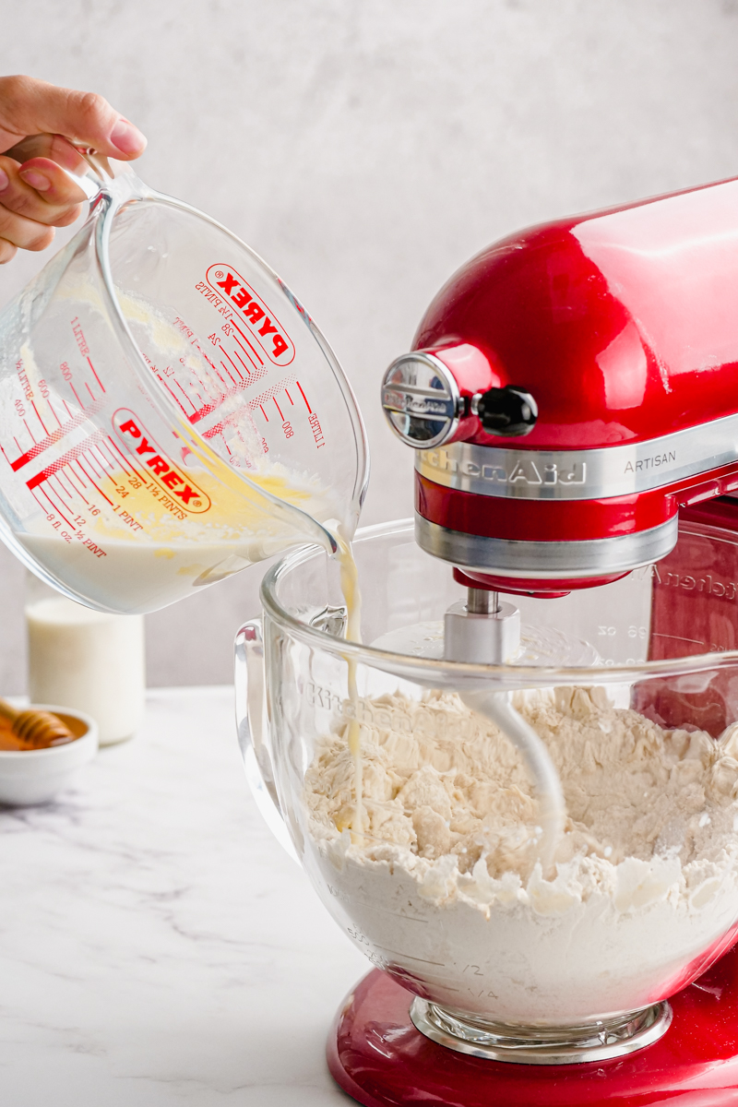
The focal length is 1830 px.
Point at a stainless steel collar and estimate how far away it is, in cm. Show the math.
Pixel: (545, 553)
Edge pixels: (420, 546), (667, 553)
Span in the image = √((667 - 420)² + (553 - 546)²) = 247 px
Real span ≈ 10.6 cm
Distance = focal length × real span / span in the image = 1830 × 10.6 / 247 = 78.5 cm
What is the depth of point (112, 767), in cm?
125.8
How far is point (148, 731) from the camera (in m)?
1.330
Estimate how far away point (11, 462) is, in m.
0.870
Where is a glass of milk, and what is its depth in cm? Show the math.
Pixel: (85, 660)
Edge pixels: (28, 574), (138, 724)
Span in the image = √((138 - 28)² + (724 - 574)²) = 186 px
Real span ≈ 13.5 cm
Distance = focal length × real span / span in the image = 1830 × 13.5 / 186 = 132.8 cm
